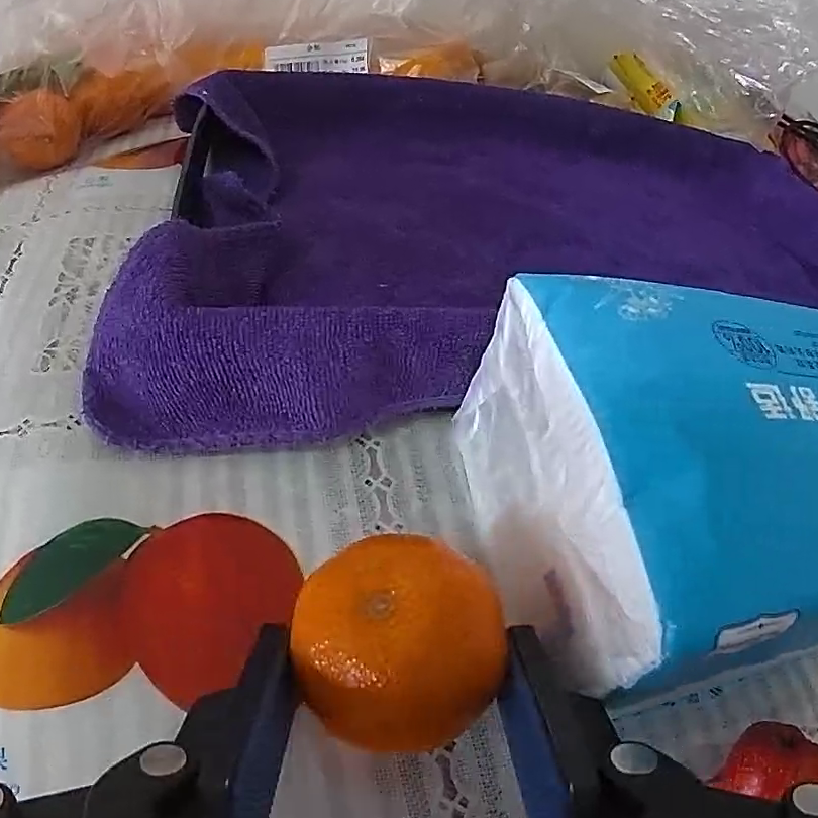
Input: hey, quick one: if someone slid the blue tissue pack over to the purple towel located at (330, 291), would it be getting closer to the camera or farther from it?
Output: farther
Input: To get to the orange located at (397, 641) in this view, which way must the blue tissue pack slide, left or right?
Output: left
Input: Horizontal direction for moving the purple towel located at (330, 291) to the fruit located at (773, 755)? (left/right)
Output: right
Input: Does the orange located at (397, 641) exceed the width that fits between gripper fingers opened to 9 centimetres?
Output: No
Input: Destination is the orange located at (397, 641). Moving the purple towel located at (330, 291) there: closer to the camera or farther from the camera?
Output: closer
Input: Take the purple towel located at (330, 291) as the reference point: in the frame, is the fruit located at (773, 755) up or down from it?
Output: down
Input: To get the blue tissue pack onto the purple towel located at (330, 291), is the required image direction down or up?
Output: up
Input: The fruit located at (773, 755) stays put; to reach it, must the purple towel located at (330, 291) move farther from the camera or closer to it?
Output: closer
